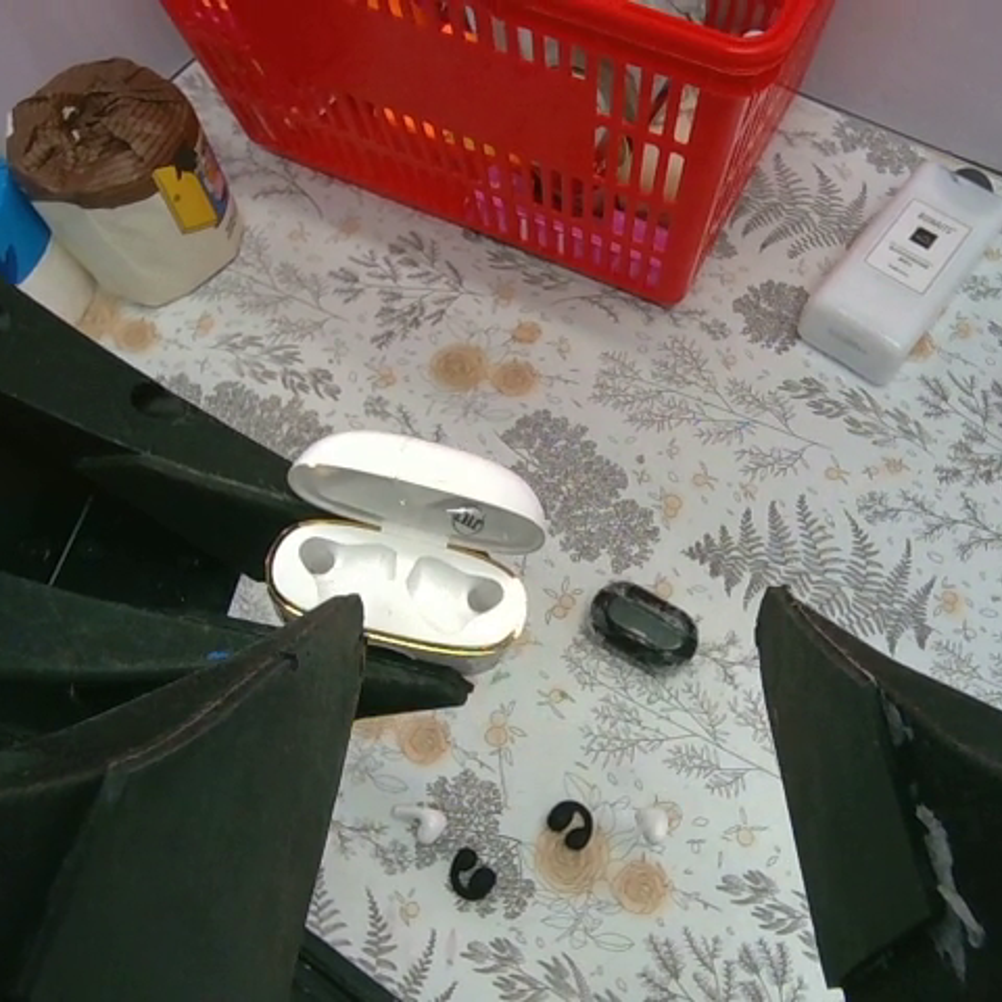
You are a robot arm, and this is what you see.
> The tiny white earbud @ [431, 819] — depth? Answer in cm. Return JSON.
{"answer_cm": 45.1}
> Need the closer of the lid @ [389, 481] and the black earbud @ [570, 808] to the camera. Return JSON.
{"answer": "lid"}
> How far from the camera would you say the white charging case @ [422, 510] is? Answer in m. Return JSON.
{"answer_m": 0.168}
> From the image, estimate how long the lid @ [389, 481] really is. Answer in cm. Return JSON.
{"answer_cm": 5.0}
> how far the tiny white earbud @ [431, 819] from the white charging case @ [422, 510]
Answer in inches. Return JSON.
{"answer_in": 13.1}
